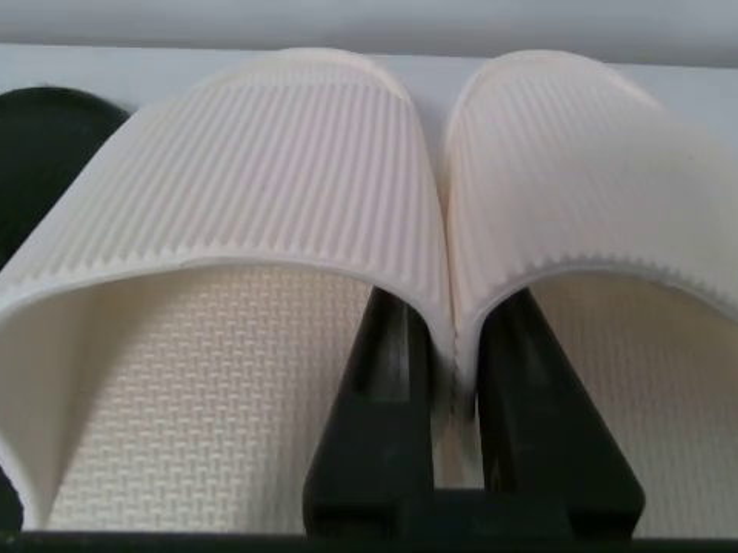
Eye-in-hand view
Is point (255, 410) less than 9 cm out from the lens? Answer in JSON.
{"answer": false}
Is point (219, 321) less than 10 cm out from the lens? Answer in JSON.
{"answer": false}
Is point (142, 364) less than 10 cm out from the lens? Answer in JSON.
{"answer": false}
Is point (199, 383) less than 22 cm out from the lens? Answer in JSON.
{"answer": true}
